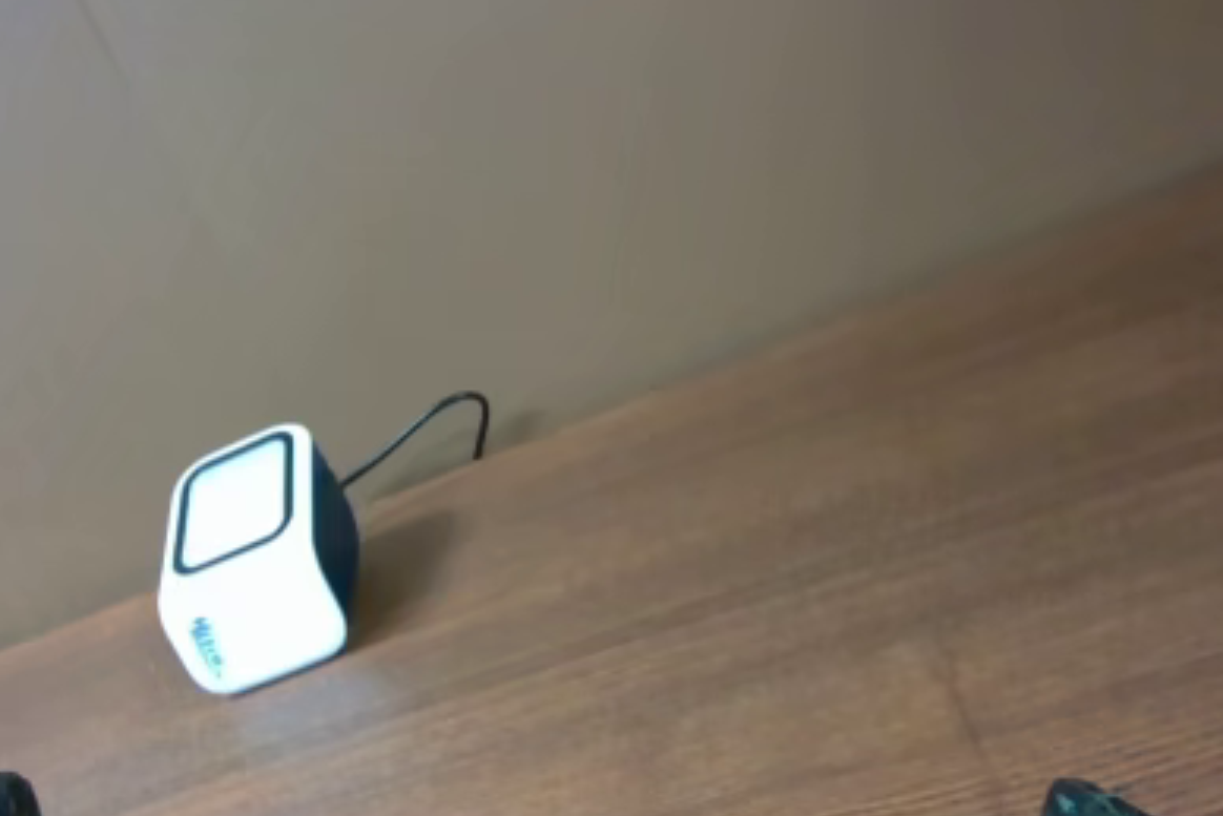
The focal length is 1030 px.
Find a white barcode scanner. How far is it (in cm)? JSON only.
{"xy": [266, 534], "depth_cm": 51.1}
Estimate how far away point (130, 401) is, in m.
0.659
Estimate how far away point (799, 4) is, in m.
0.553
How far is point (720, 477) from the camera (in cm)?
50.7
